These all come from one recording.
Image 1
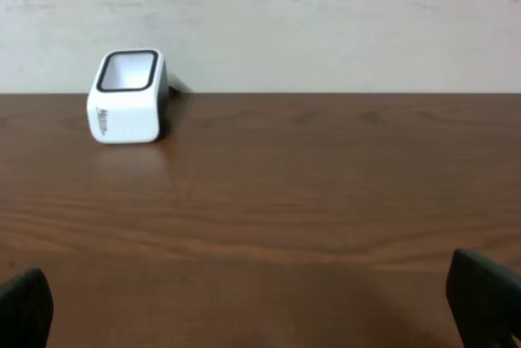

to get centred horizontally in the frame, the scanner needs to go right.
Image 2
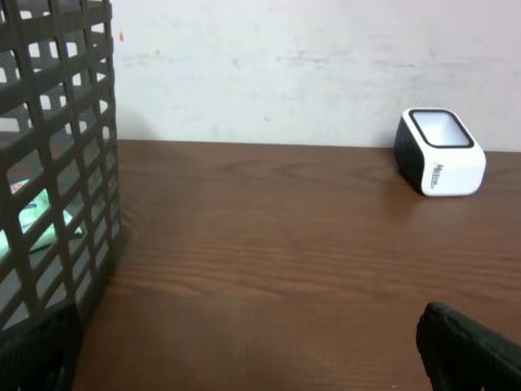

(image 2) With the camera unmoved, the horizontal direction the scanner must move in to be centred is left.
